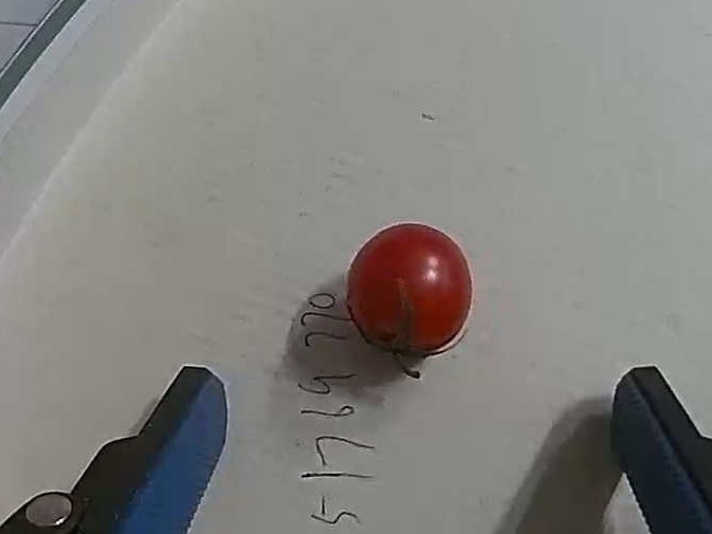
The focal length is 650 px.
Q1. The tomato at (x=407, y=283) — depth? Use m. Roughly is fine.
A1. 0.11 m.

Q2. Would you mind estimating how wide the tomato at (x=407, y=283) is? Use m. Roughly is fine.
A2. 0.02 m.

